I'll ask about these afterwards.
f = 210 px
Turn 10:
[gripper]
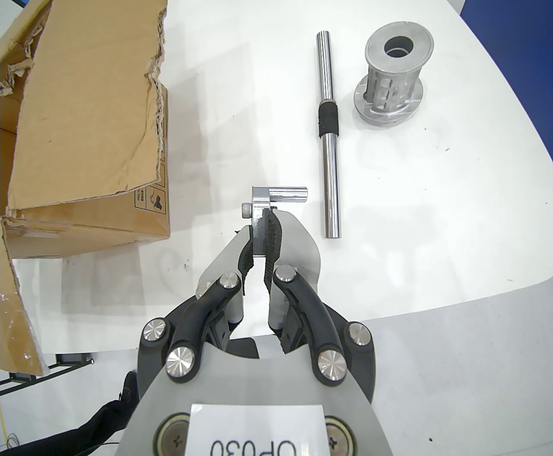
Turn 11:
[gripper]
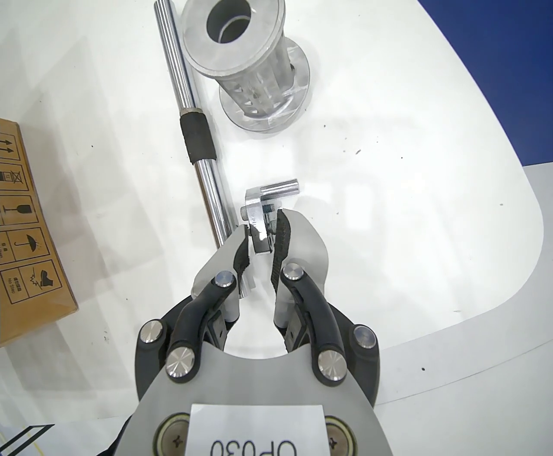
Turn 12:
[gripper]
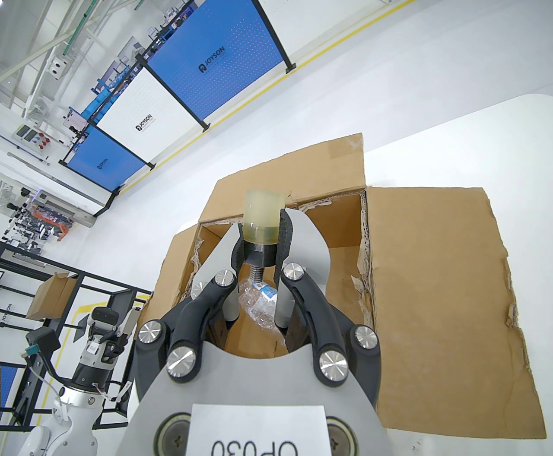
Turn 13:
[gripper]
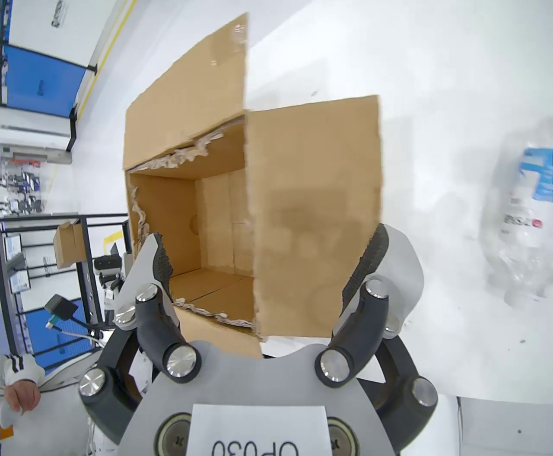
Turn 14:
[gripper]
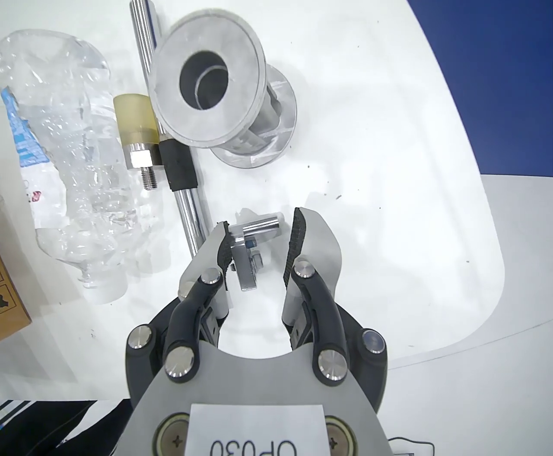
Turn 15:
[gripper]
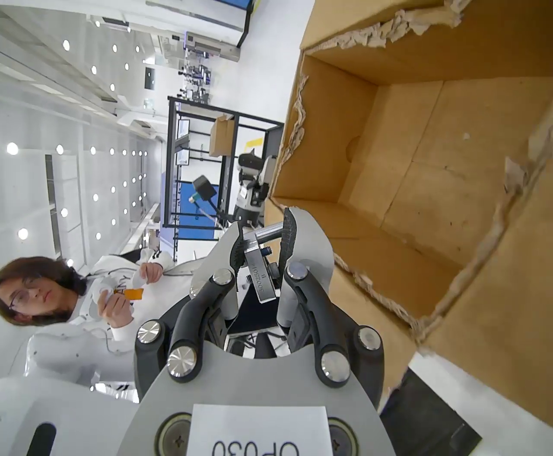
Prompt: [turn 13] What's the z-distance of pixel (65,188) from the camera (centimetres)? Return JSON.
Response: {"answer_cm": 362.8}

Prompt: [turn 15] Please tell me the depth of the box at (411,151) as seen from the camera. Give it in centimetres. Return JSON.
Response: {"answer_cm": 28.5}

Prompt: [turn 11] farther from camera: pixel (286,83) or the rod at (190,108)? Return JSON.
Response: {"answer": "rod at (190,108)"}

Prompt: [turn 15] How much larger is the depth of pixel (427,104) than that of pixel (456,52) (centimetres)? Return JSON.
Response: {"answer_cm": 8.8}

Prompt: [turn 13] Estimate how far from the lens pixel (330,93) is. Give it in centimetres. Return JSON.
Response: {"answer_cm": 30.4}

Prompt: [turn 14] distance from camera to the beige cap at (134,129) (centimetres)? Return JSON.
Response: {"answer_cm": 13.1}

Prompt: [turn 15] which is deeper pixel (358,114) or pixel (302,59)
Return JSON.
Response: {"answer": "pixel (358,114)"}

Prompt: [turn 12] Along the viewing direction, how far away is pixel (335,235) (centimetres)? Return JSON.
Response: {"answer_cm": 34.9}

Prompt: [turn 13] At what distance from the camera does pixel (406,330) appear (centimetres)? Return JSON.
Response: {"answer_cm": 27.0}

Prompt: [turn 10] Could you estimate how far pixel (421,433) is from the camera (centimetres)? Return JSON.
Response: {"answer_cm": 60.7}

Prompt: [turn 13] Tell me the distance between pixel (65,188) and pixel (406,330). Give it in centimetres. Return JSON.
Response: {"answer_cm": 520.2}

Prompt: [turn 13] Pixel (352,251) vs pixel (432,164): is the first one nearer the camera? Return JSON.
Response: {"answer": true}

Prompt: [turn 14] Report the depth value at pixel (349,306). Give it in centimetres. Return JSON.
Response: {"answer_cm": 14.2}

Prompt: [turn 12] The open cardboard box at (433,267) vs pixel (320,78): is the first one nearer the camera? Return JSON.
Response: {"answer": true}

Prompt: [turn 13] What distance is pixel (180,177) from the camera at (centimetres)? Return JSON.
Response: {"answer_cm": 44.3}

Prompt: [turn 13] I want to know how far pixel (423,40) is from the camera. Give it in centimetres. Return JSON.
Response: {"answer_cm": 22.8}

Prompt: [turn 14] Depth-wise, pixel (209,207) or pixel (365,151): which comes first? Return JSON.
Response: {"answer": "pixel (365,151)"}

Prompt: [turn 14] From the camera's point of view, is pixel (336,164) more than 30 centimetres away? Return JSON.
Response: {"answer": false}

